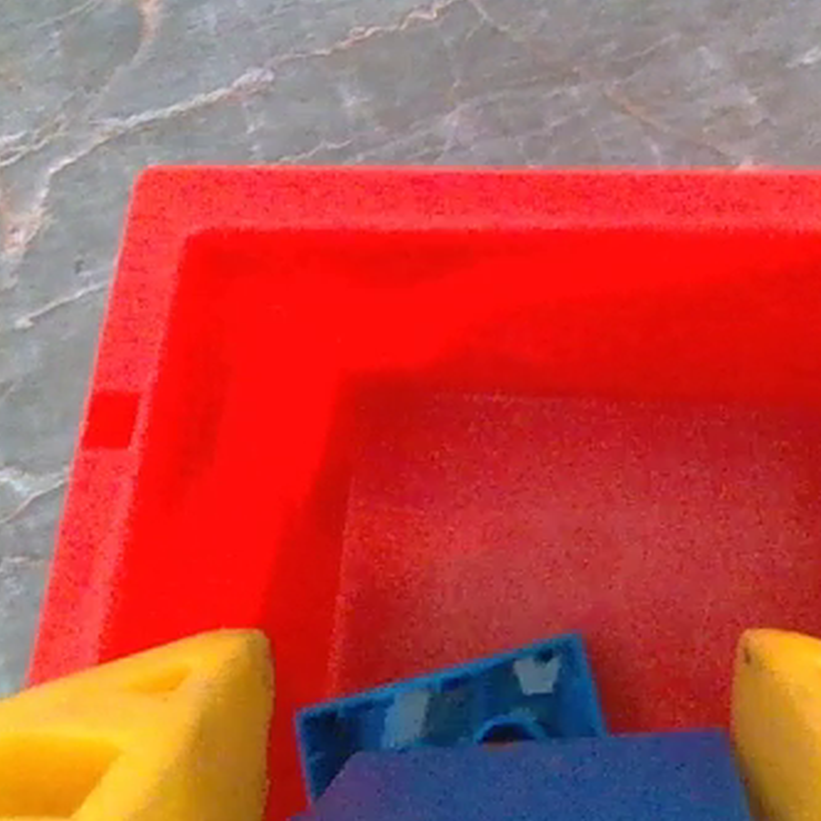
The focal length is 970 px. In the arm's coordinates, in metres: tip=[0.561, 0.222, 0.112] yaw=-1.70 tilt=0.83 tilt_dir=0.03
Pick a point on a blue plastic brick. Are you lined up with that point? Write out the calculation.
Blue plastic brick: pixel (528, 694)
Going straight down, the gripper lands at: (575, 680)
Offset right in the image ≈ -0.007 m
Offset up in the image ≈ -0.002 m
Image right, in the arm's axes = (cos(yaw), sin(yaw)) = (cos(-1.70), sin(-1.70)) = (-0.129, -0.992)
Image up, in the arm's axes = (-sin(yaw), cos(yaw)) = (0.992, -0.129)
Move = offset right · image right + offset up · image up = -0.007 · (-0.129, -0.992) + (-0.002) · (0.992, -0.129) = (-0.001, 0.007) m
New position = tip + move = (0.561, 0.222) + (-0.001, 0.007) = (0.560, 0.229) m
Length of the move = √((-0.001)² + 0.007²) = 0.007 m
Lined up (within 0.02 m)? 0.007 < 0.02, so yes
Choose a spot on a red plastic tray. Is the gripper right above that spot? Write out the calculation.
Red plastic tray: pixel (425, 420)
Going straight down, the gripper lands at: (575, 680)
Offset right in the image ≈ -0.030 m
Offset up in the image ≈ 0.049 m
Image right, in the arm's axes = (cos(yaw), sin(yaw)) = (cos(-1.70), sin(-1.70)) = (-0.129, -0.992)
Image up, in the arm's axes = (-sin(yaw), cos(yaw)) = (0.992, -0.129)
Move = offset right · image right + offset up · image up = -0.030 · (-0.129, -0.992) + 0.049 · (0.992, -0.129) = (0.052, 0.023) m
New position = tip + move = (0.561, 0.222) + (0.052, 0.023) = (0.613, 0.245) m
Length of the move = √(0.052² + 0.023²) = 0.057 m
Lined up (within 0.02 m)? 0.057 ≥ 0.02, so no
